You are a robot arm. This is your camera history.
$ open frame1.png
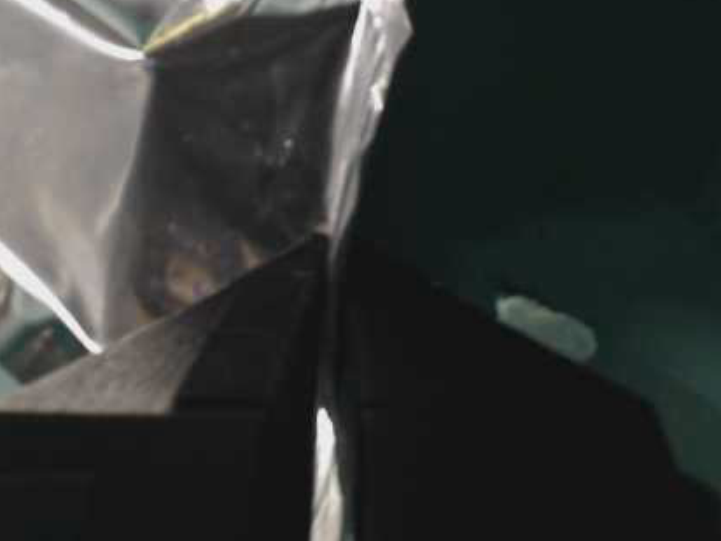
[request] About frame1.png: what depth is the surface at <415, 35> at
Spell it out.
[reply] one hundred fifty-nine millimetres
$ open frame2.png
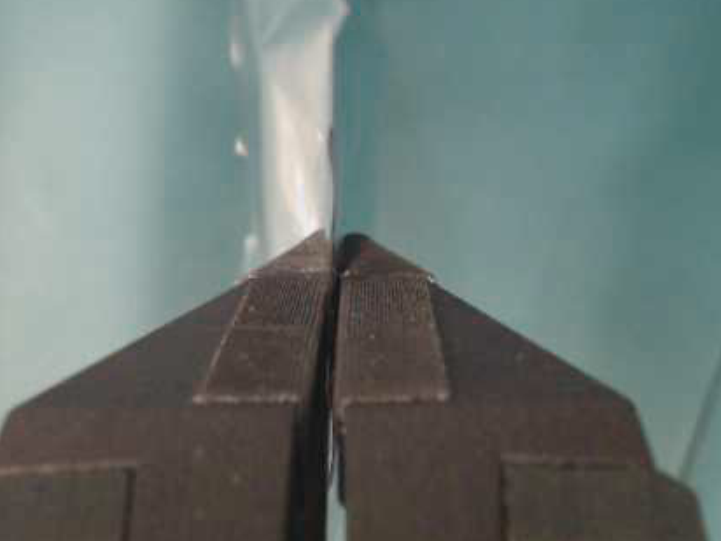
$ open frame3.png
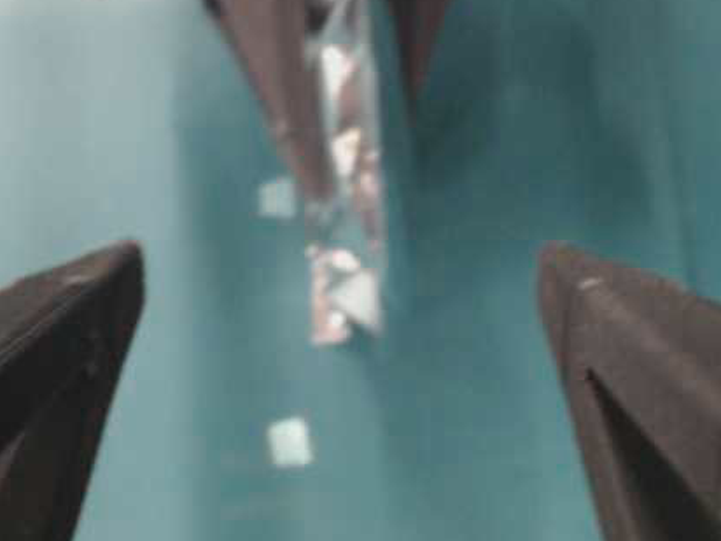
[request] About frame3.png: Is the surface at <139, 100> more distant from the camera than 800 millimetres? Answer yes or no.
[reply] no
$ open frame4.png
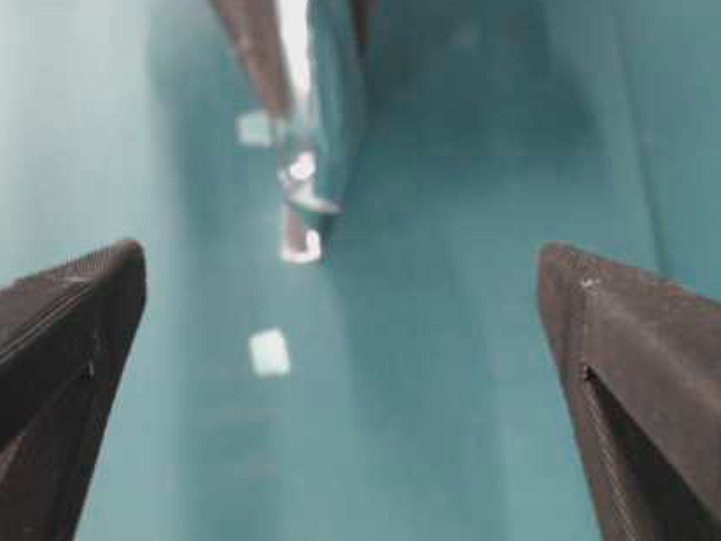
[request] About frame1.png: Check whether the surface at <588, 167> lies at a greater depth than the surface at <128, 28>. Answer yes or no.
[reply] no
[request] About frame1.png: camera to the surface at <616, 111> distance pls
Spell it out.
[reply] one hundred twenty-eight millimetres
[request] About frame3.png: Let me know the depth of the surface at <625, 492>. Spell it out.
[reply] one hundred twenty-nine millimetres
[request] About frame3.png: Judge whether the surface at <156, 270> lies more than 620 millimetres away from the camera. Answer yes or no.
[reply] no
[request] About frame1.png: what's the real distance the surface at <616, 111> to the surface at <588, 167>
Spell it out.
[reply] eight millimetres
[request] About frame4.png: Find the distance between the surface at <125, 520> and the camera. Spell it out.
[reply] three hundred ninety-nine millimetres
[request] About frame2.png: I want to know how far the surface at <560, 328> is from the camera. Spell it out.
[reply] three hundred fifty-four millimetres
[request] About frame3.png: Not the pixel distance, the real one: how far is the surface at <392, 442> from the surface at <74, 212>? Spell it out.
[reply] one hundred forty-three millimetres
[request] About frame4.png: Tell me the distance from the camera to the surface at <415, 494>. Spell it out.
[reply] four hundred seven millimetres
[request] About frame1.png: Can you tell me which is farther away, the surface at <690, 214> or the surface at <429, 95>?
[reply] the surface at <429, 95>
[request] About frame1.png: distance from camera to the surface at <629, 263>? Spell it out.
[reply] one hundred thirty-two millimetres
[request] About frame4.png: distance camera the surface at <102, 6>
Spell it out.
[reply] four hundred thirty-seven millimetres
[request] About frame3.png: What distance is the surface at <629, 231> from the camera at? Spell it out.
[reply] four hundred twenty-eight millimetres
